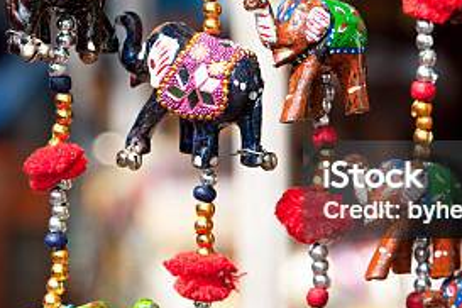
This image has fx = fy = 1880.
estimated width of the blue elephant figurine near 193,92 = 4.8 cm
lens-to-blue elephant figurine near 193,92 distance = 55.8 cm
